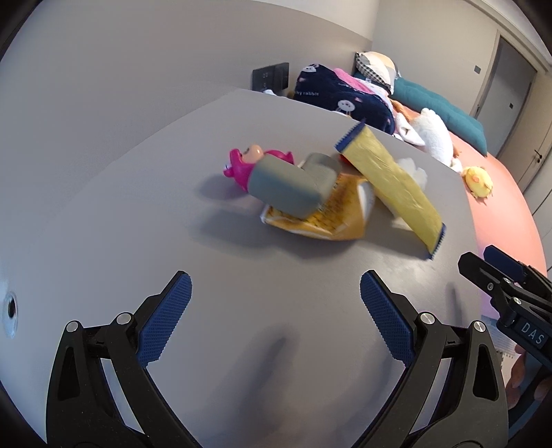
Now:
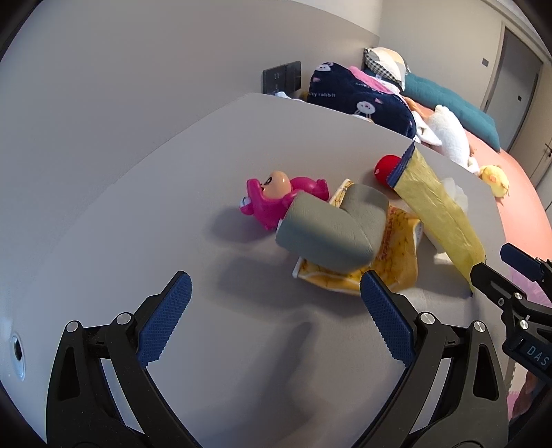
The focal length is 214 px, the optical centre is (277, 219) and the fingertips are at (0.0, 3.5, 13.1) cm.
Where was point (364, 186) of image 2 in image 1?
[321, 154]
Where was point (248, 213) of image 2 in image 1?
[229, 176]
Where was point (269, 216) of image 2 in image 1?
[245, 176]
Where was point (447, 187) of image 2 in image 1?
[402, 163]
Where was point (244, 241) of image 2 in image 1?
[226, 199]
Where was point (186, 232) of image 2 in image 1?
[179, 193]
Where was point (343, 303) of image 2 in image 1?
[303, 246]
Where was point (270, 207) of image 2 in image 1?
[246, 169]
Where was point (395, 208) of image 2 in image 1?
[351, 176]
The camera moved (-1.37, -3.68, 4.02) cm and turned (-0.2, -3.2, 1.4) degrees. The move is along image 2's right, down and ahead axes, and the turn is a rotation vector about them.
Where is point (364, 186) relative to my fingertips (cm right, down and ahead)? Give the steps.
Same point in image 1: (321, 154)
Lens distortion: small
Without the rotation = (321, 154) rotated by (0.2, 3.2, -1.4) degrees = (332, 151)
Parallax in y = 151 - 186 = -35 px
Pixels from centre = 151 - 219 = -68 px
Depth = (focal length * move down - pixels from centre * move ahead) / parallax = (214 * (-3.68) - (-68) * 4.02) / (-35) = (-787.52 - (-273.36)) / (-35) = -514.16 / (-35) = 14.7 cm
Right of the camera ~ 6.4 cm
Down from the camera ~ -2.4 cm
From the fingertips = (right, down, depth) - fingertips = (6.4, -2.4, 14.7) - (0.0, 3.5, 13.1) = (6.4, -5.9, 1.6) cm
Is that point where the fingertips would close? no
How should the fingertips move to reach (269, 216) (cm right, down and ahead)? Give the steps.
Same point in image 1: (245, 176)
Lens distortion: small
Without the rotation = (245, 176) rotated by (0.2, 3.2, -1.4) degrees = (256, 176)
Parallax in y = 176 - 216 = -40 px
Pixels from centre = 176 - 219 = -43 px
Depth = (focal length * move down - pixels from centre * move ahead) / parallax = (214 * (-3.68) - (-43) * 4.02) / (-40) = (-787.52 - (-172.86)) / (-40) = -614.66 / (-40) = 15.4 cm
Right of the camera = (x - centre x) * depth / focal length = (269 - 277) * 15.4 / 214 = -0.6 cm
Down from the camera = (y - centre y) * depth / focal length = (216 - 219) * 15.4 / 214 = -0.2 cm
From the fingertips = (right, down, depth) - fingertips = (-0.6, -0.2, 15.4) - (0.0, 3.5, 13.1) = (-0.6, -3.7, 2.3) cm
Is that point where the fingertips would close? no
